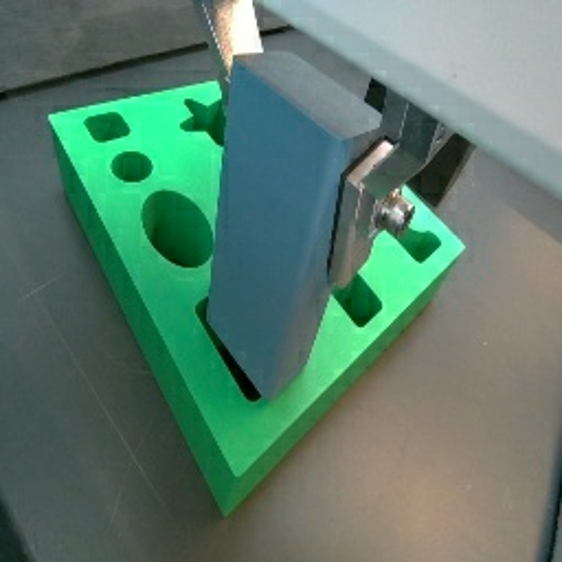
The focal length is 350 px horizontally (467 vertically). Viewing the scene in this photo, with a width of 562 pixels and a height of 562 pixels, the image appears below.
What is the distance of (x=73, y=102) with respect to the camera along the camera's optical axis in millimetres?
338

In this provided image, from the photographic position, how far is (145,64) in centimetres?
40.5

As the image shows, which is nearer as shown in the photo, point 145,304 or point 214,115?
point 145,304

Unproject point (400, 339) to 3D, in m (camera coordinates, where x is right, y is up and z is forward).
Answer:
(0.102, -0.034, 0.276)

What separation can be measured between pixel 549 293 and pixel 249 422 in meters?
0.359

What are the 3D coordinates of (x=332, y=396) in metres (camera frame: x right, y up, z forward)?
(0.035, -0.051, 0.207)

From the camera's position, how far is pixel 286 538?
0.185 metres

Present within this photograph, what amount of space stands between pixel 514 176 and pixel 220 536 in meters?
0.520

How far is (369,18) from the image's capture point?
0.075 m

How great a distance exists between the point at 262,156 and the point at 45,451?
0.539ft

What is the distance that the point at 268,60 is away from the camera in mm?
123

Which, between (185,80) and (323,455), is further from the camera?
(185,80)

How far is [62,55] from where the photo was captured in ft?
1.128

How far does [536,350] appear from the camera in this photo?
1.006 feet

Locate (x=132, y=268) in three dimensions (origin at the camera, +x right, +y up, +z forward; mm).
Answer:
(-79, 6, 191)

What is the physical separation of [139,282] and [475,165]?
46.5 centimetres

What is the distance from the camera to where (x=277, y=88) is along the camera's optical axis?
110 mm

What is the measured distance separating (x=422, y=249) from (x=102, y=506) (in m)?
0.258

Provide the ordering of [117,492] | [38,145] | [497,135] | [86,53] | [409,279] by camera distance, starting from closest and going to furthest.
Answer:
[497,135], [117,492], [409,279], [38,145], [86,53]

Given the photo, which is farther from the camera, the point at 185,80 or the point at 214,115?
the point at 185,80

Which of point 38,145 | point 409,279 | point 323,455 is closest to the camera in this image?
point 323,455

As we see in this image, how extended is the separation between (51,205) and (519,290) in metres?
0.433

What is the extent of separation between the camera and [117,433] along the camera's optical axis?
0.192 m
